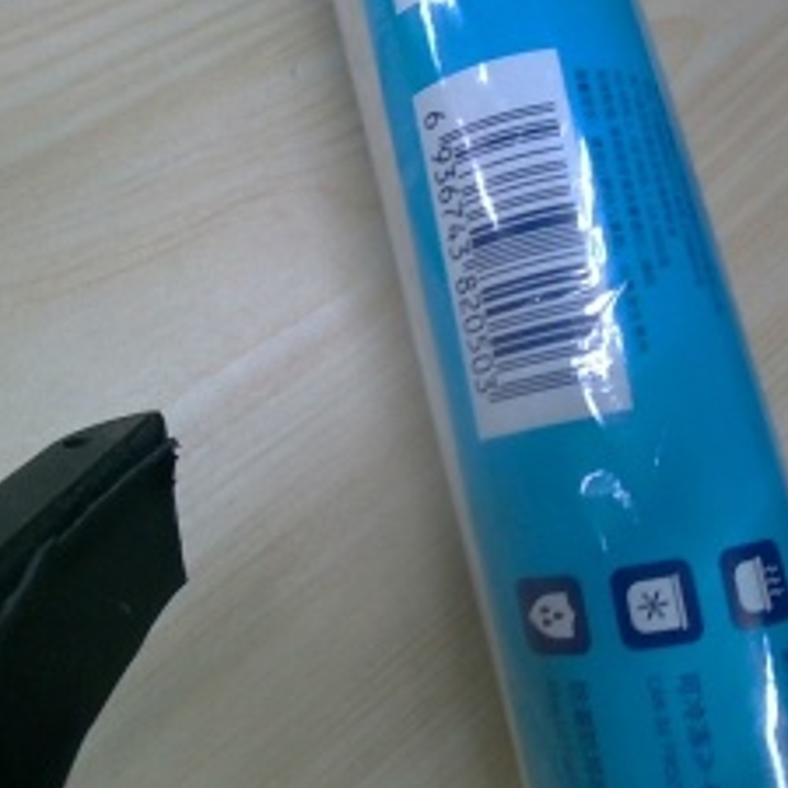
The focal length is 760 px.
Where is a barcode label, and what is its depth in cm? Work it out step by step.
Pixel: (534, 295)
Endpoints: (489, 64), (558, 422)
Size in pixels = √((558 - 489)² + (422 - 64)²) = 365 px
Actual size ≈ 6.0 cm
Distance = focal length × actual size / size in pixels = 760 × 6.0 / 365 = 12.5 cm
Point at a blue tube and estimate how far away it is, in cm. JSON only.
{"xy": [674, 681], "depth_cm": 10.9}
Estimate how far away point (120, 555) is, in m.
0.08
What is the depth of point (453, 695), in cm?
15.6
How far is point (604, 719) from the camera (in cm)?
11.1
